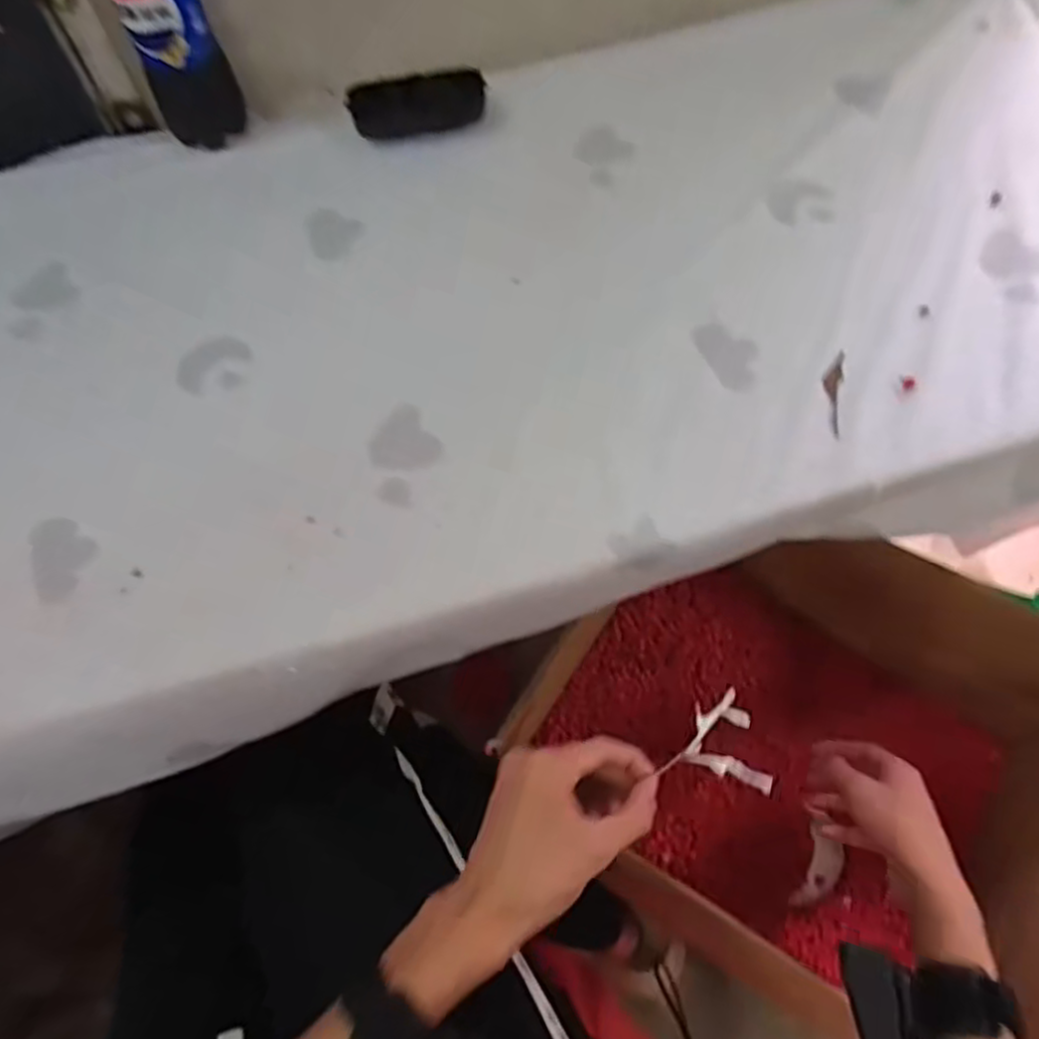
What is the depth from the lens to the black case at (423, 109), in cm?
56.5
